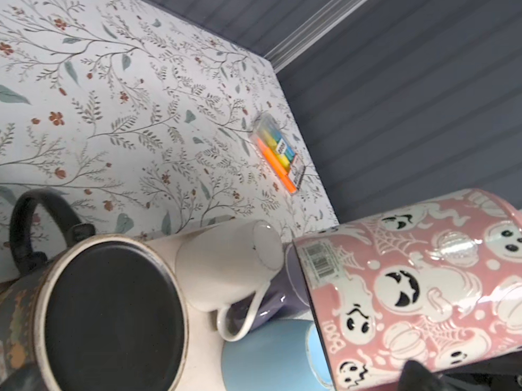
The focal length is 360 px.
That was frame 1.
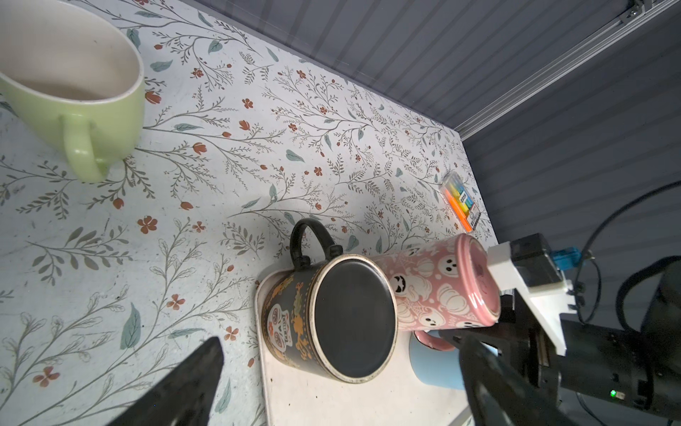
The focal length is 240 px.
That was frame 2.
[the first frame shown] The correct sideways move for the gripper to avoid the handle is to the right.
